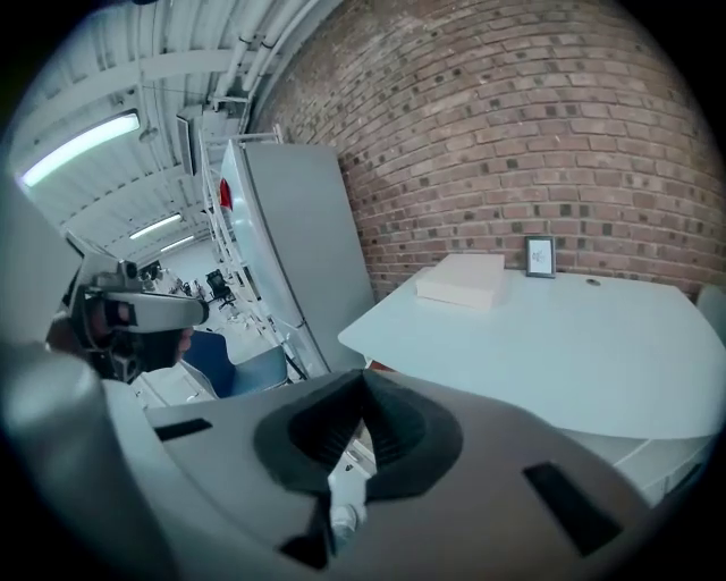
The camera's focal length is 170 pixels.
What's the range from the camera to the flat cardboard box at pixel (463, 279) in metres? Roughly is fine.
about 0.49 metres
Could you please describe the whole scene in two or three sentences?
A fisheye view from a gripper shows a pale table with a flat, light-coloured box and a small framed picture on it, standing in front of a brick wall. To the left are a tall grey cabinet-like unit, a blue chair-like object and another piece of robotic or hand-held equipment. Further back, the room stretches away under a white ceiling with bright strip lights.
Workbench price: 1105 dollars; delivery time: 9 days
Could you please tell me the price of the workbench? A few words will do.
1105 dollars
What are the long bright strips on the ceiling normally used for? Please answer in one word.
Lighting
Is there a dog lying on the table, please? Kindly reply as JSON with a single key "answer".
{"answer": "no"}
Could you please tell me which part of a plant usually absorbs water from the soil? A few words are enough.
The roots
